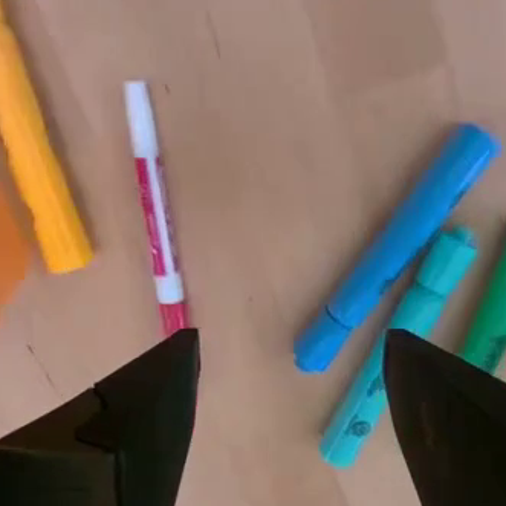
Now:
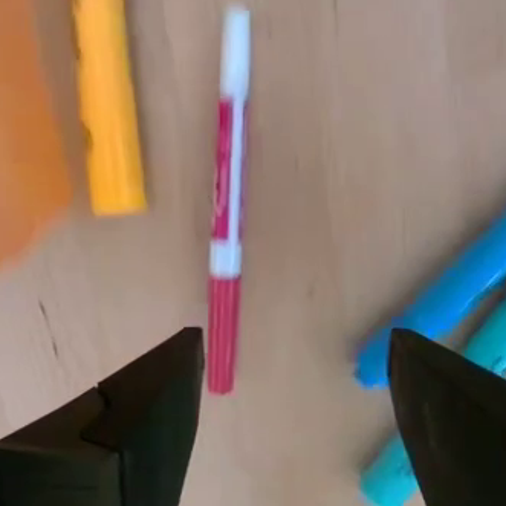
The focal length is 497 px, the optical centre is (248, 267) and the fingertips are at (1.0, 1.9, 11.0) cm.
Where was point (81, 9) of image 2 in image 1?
out of view
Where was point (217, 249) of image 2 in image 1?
[161, 282]
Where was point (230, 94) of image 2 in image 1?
[142, 155]
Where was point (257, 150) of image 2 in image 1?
[178, 191]
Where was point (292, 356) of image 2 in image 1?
[243, 355]
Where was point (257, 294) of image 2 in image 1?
[205, 309]
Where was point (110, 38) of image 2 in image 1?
[30, 133]
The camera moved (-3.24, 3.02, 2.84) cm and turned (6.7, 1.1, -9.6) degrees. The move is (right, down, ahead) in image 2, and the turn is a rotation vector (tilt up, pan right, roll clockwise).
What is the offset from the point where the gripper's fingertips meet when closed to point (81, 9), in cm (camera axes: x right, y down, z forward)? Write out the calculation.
Match in image 1: out of view, so can't triangulate
Depth ≈ 15.2 cm
Right of the camera = (x - centre x) * depth / focal length = (81 - 248) * 15.2 / 497 = -5.1 cm
Down from the camera = (y - centre y) * depth / focal length = (9 - 267) * 15.2 / 497 = -7.9 cm
Offset = (right, down, depth) - fingertips = (-5.1, -7.9, 15.2) - (1.0, 1.9, 11.0) = (-6.1, -9.8, 4.2) cm
Would the fingertips close on that exact spot? no
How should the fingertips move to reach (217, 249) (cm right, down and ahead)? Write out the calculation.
Match in image 1: (161, 282)
Lens distortion: small
Corrected for the turn = (161, 282) rotated by (-6.7, -1.1, 9.6) degrees = (144, 325)
Parallax in y = 325 - 249 = 76 px
Pixels from centre = 325 - 267 = 58 px
Depth = (focal length * move down - pixels from centre * move ahead) / parallax = (497 * 3.02 - 58 * 2.84) / 76 = (1500.94 - 164.72) / 76 = 1336.22 / 76 = 17.6 cm
Right of the camera = (x - centre x) * depth / focal length = (217 - 248) * 17.6 / 497 = -1.1 cm
Down from the camera = (y - centre y) * depth / focal length = (249 - 267) * 17.6 / 497 = -0.6 cm
Offset = (right, down, depth) - fingertips = (-1.1, -0.6, 17.6) - (1.0, 1.9, 11.0) = (-2.1, -2.5, 6.6) cm
Would the fingertips close on that exact spot? no
